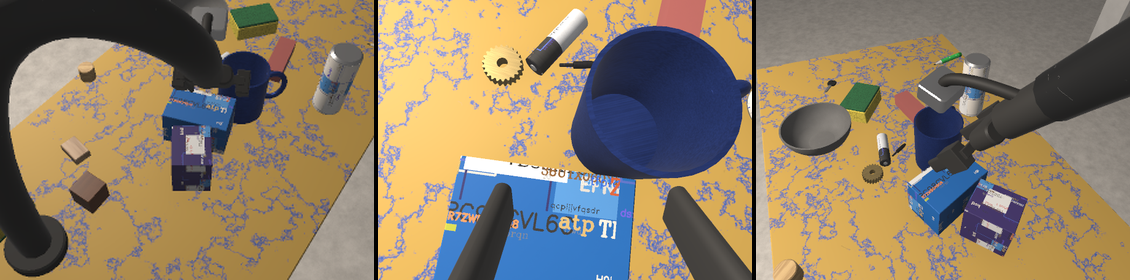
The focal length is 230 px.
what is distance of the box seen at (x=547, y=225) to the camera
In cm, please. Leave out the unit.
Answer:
13.3
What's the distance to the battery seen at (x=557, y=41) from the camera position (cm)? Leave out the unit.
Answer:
21.0
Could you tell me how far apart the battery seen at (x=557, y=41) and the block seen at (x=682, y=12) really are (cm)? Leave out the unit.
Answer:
12.3
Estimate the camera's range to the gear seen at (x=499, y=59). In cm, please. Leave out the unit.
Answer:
21.6
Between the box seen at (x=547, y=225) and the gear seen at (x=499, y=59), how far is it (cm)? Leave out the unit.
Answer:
16.0
